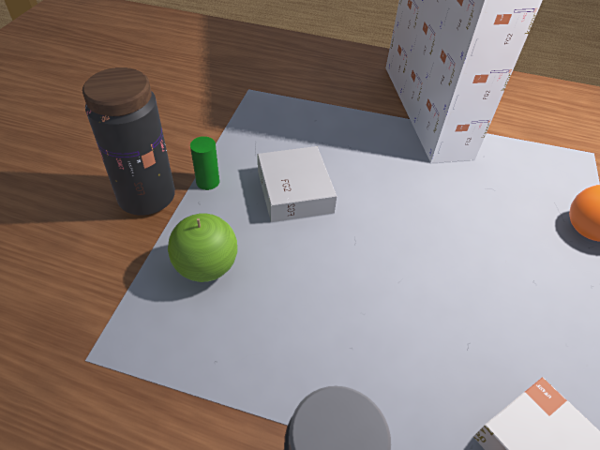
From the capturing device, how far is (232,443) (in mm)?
373

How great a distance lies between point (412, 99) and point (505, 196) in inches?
6.84

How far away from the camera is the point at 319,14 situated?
2.602 meters

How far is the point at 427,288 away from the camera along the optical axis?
47.6cm

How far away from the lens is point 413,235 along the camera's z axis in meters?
0.519

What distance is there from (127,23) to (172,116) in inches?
10.85

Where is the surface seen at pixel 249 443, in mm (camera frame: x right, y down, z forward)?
(-39, 170, 374)

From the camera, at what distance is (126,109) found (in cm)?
41.8

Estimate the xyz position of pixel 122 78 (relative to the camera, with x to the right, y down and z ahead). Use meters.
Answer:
(-0.162, -0.134, 0.434)

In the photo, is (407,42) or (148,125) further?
(407,42)

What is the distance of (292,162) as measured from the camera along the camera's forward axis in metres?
0.545

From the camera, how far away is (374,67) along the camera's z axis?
28.84 inches

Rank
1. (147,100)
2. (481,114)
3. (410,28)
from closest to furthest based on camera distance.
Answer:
1. (147,100)
2. (481,114)
3. (410,28)

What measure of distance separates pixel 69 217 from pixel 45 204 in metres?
0.037

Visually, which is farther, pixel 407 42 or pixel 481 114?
pixel 407 42

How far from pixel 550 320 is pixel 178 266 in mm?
346

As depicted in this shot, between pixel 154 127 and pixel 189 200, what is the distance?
10.9 centimetres

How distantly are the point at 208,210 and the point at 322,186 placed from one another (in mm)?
128

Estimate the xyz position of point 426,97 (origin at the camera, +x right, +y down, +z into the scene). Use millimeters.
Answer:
(152, -153, 593)

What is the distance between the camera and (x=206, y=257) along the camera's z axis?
427mm

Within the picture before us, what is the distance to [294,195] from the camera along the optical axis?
0.511m

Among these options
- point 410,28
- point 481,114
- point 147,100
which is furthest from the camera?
point 410,28
